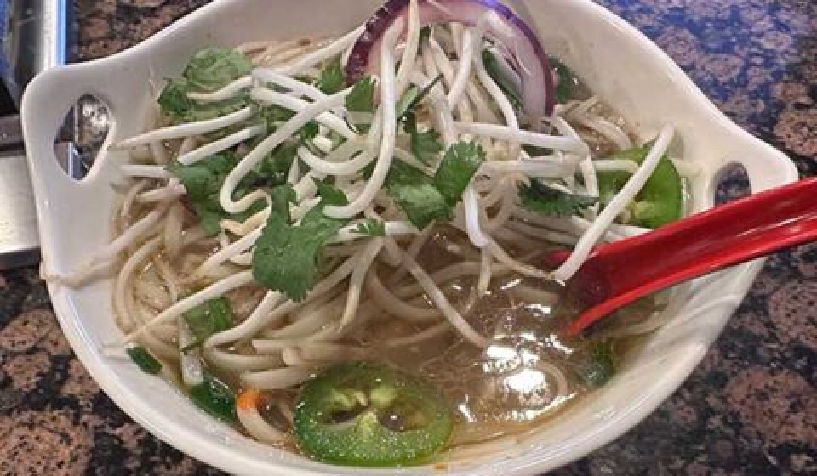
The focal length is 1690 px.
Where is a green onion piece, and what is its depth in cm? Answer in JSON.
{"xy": [208, 320], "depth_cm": 43.1}
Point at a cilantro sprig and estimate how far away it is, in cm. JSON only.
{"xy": [295, 247], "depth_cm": 41.0}
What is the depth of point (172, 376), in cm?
42.4
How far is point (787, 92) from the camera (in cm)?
53.7
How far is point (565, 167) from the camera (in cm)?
43.4
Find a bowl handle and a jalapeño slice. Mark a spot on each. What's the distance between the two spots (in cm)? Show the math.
Bowl handle: at (46, 128), depth ≈ 44.1 cm
Jalapeño slice: at (371, 417), depth ≈ 41.0 cm
Difference across the image ≈ 11.2 cm
Depth difference = 44.1 - 41.0 = 3.1 cm
Total distance = √(difference across the image² + depth difference²) = √(11.2² + 3.1²) = 11.6 cm
